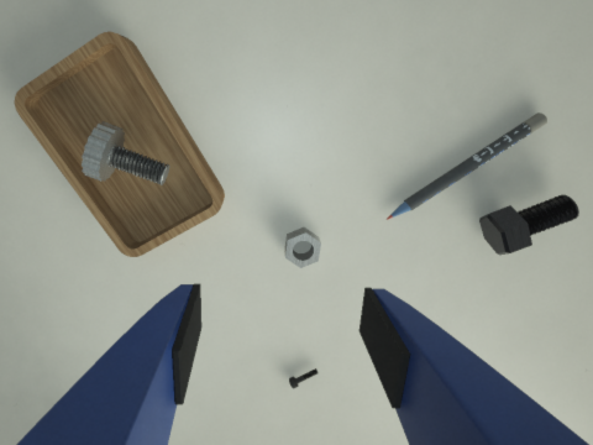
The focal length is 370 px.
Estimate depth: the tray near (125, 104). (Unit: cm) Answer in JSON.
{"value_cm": 24.9}

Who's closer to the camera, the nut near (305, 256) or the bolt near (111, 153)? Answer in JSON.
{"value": "bolt"}

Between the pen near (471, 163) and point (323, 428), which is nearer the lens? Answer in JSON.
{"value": "pen near (471, 163)"}

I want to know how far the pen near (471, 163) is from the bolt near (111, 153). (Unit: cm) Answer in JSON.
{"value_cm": 24.9}

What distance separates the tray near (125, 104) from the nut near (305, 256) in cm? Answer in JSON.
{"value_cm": 17.2}

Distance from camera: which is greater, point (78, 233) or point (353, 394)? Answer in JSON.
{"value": "point (353, 394)"}

